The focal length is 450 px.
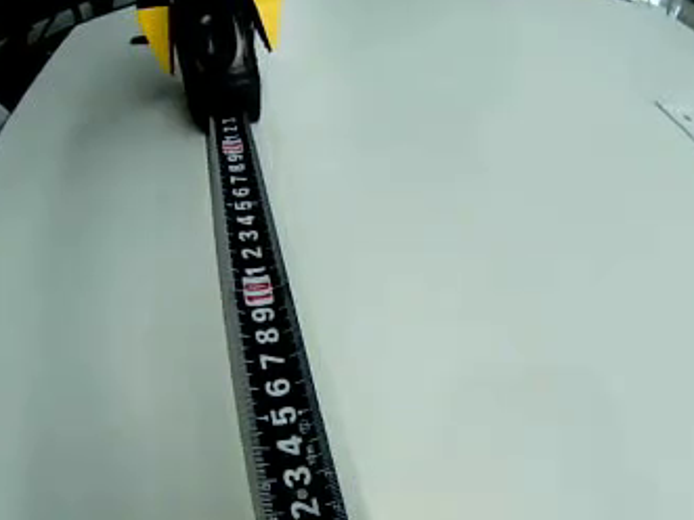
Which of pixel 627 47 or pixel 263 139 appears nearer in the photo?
pixel 263 139

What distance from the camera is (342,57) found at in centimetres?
32.5

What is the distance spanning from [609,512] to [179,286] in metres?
0.19

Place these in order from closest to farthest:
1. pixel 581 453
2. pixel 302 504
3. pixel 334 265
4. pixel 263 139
pixel 302 504
pixel 581 453
pixel 334 265
pixel 263 139

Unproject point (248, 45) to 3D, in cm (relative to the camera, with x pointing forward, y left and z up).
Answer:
(23.1, 5.3, 12.6)

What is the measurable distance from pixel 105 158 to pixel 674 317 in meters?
0.33

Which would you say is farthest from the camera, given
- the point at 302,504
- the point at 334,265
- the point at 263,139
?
the point at 263,139

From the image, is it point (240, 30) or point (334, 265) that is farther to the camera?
point (240, 30)

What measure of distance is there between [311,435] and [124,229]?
14.4cm

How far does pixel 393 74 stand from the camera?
0.30 m

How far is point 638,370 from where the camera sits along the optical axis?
0.16m

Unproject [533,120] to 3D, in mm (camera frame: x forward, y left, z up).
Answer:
(274, -126, 98)

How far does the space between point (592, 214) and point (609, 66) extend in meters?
0.28

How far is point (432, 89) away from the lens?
0.29 metres

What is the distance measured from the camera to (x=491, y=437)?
0.455 feet

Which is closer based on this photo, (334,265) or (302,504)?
(302,504)

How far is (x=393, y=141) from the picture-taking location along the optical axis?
24.6 centimetres

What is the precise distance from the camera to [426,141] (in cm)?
24.7

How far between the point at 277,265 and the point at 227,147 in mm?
89

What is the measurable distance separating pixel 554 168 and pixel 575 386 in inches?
5.46

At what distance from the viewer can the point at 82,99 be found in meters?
0.31

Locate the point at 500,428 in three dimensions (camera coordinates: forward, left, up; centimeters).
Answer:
(14.1, -5.5, -5.7)

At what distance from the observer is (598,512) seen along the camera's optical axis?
0.391 ft
